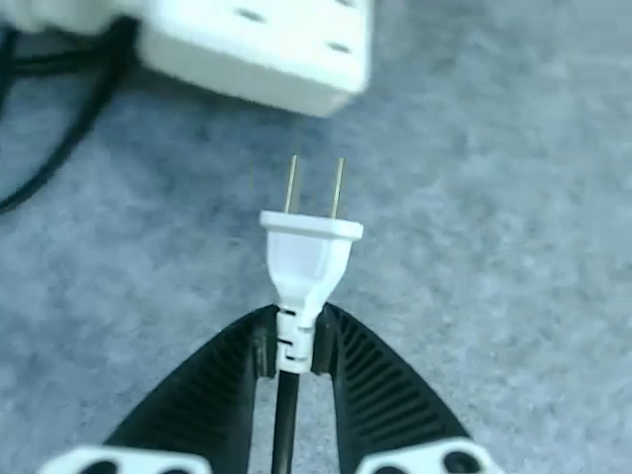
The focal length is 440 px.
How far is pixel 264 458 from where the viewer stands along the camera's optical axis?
0.536ft

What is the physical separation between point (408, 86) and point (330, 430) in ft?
0.394

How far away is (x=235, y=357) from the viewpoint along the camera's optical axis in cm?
10.3

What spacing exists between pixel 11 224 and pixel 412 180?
0.122 m

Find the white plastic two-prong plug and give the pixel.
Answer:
[308,252]

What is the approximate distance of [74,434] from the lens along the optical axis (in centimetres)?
15.1

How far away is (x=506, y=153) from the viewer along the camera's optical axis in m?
0.140

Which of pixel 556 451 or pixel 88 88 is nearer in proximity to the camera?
pixel 88 88

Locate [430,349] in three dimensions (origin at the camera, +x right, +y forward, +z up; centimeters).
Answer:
(3.6, 15.6, -3.9)

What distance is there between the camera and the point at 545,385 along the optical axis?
164 millimetres

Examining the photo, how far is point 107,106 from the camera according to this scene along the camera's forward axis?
0.418 ft

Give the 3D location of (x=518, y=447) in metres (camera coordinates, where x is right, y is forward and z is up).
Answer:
(0.073, 0.170, -0.080)

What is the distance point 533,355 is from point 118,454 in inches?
5.47

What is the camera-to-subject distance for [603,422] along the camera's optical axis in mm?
171

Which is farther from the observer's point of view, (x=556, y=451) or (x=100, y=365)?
(x=556, y=451)

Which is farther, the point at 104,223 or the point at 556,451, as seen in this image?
the point at 556,451

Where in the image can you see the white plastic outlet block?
(262, 44)

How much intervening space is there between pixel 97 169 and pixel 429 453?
0.380ft

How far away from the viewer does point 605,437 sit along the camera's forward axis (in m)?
0.174
